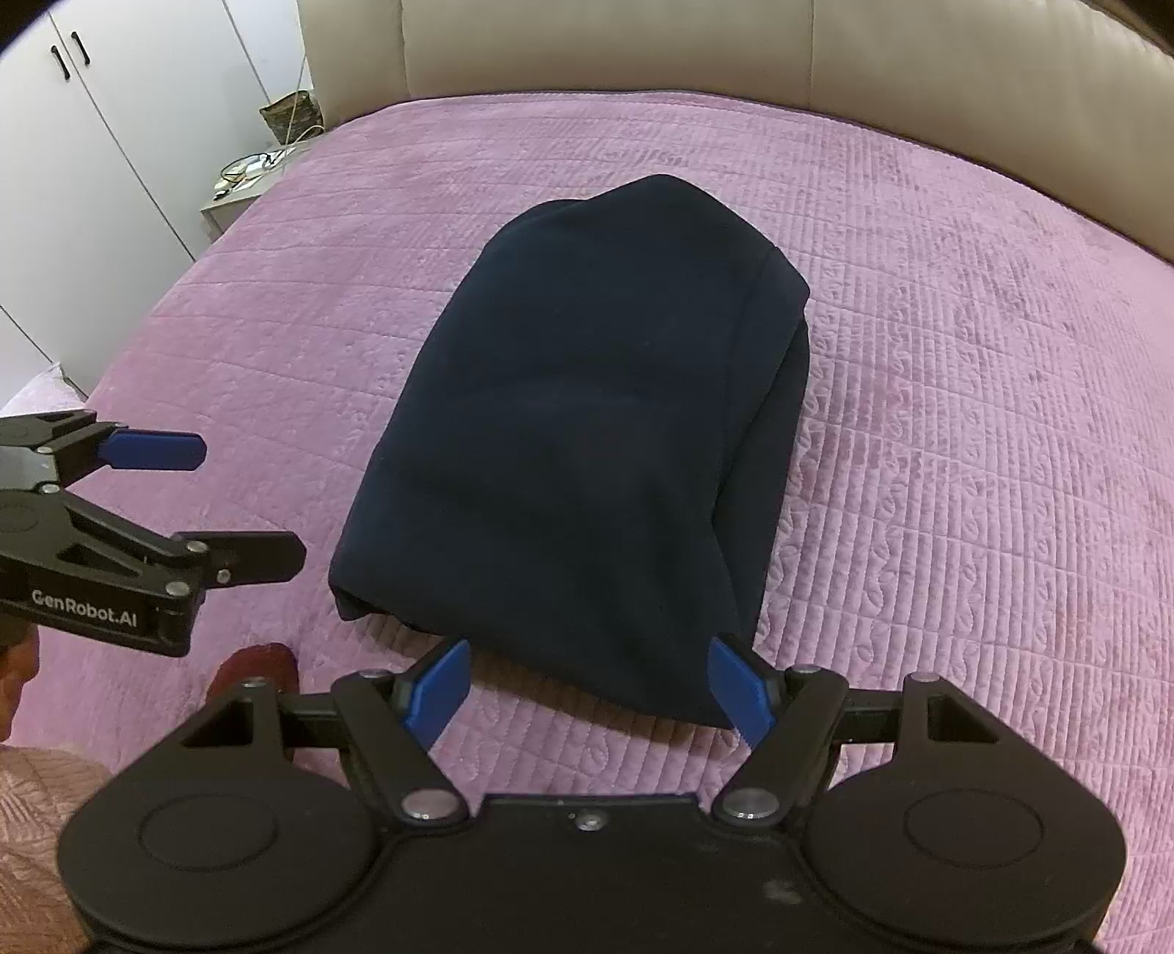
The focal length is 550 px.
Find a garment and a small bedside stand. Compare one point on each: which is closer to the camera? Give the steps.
Garment: at (587, 441), depth ≈ 26.7 cm
Small bedside stand: at (242, 191), depth ≈ 98.5 cm
Depths: 26.7 < 98.5
Closer: garment
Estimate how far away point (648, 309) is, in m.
0.298
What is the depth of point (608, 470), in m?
0.261
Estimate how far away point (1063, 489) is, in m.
0.292
